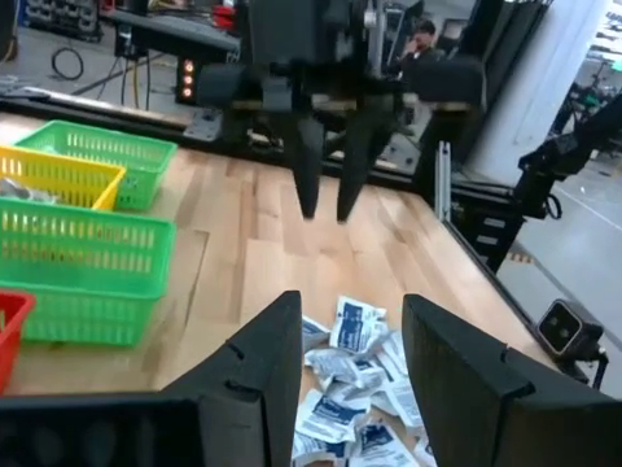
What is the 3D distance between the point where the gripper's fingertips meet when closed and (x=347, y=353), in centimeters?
26.1

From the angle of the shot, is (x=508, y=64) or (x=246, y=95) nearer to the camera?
(x=246, y=95)

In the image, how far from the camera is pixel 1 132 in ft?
2.073

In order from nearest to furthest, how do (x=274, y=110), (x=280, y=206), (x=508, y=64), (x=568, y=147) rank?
1. (x=274, y=110)
2. (x=280, y=206)
3. (x=568, y=147)
4. (x=508, y=64)

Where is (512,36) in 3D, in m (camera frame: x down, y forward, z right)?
(-1.650, 3.485, 1.693)

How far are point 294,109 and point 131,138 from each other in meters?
0.380

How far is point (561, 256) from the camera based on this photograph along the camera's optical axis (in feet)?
9.034

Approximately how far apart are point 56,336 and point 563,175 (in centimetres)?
85.8

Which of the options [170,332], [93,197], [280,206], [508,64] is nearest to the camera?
[170,332]

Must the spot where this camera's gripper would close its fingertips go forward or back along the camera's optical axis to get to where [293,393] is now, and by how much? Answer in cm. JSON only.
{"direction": "back", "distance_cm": 2.1}

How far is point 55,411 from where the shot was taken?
1.40 inches

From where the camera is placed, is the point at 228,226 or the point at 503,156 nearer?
the point at 228,226

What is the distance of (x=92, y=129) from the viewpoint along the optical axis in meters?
0.566

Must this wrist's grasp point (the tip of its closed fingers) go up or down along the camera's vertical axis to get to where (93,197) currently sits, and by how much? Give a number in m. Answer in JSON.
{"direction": "up", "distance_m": 0.060}

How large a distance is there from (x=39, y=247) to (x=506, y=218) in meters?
0.804

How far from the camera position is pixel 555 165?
2.587 ft

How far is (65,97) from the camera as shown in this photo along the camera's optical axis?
78.3 centimetres

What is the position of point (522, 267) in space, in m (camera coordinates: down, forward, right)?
(0.213, 2.566, 1.313)

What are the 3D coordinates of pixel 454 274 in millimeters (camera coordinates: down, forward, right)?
(55, 558, 192)

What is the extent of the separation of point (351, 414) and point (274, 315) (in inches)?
9.66

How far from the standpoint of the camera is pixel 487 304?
506 mm

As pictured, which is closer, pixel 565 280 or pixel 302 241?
pixel 302 241

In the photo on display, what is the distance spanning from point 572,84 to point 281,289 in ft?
12.969

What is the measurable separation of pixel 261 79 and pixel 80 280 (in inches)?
9.54

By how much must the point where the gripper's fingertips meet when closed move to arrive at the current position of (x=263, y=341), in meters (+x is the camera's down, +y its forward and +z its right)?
(-0.001, -0.033, -0.021)

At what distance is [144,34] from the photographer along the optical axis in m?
1.107

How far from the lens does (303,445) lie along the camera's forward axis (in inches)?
10.74
